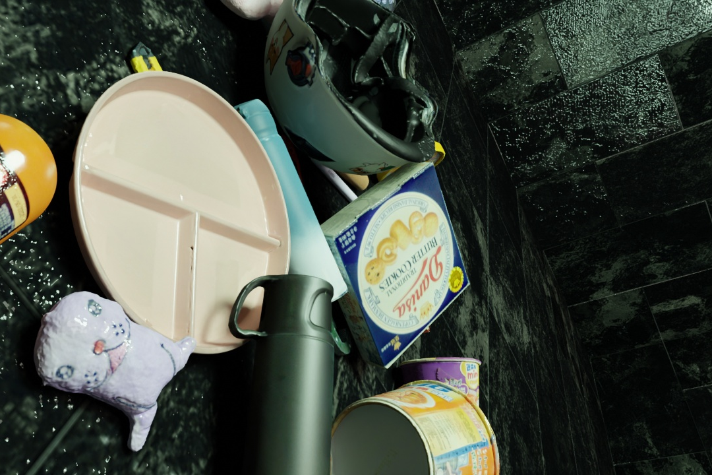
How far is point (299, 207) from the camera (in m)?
0.58
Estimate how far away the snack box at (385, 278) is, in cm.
72.3
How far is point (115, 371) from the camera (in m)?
0.36
